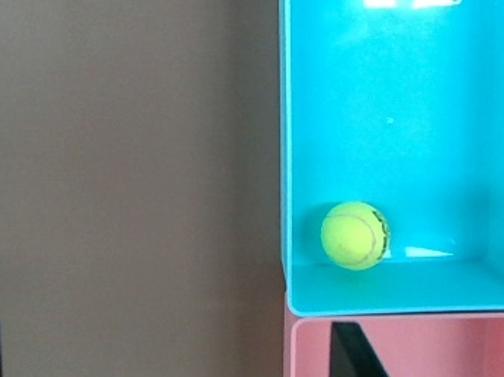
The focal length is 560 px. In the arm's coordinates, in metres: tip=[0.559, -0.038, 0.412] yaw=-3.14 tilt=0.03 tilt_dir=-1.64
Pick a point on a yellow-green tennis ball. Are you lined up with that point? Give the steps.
Yellow-green tennis ball: pixel (356, 235)
Going straight down, the gripper lands at: (191, 155)
Offset right in the image ~ 0.156 m
Offset up in the image ~ -0.073 m
Image right, in the arm's axes = (cos(yaw), sin(yaw)) = (cos(-3.14), sin(-3.14)) = (-1.000, -0.002)
Image up, in the arm's axes = (-sin(yaw), cos(yaw)) = (0.002, -1.000)
Move = offset right * image right + offset up * image up = 0.156 * (-1.000, -0.002) + (-0.073) * (0.002, -1.000) = (-0.156, 0.073) m
Goal = tip + move = (0.559, -0.038) + (-0.156, 0.073) = (0.403, 0.035) m
Distance to move = sqrt((-0.156)**2 + 0.073**2) = 0.172 m
Lined up (within 0.02 m)? 0.172 >= 0.02, so no
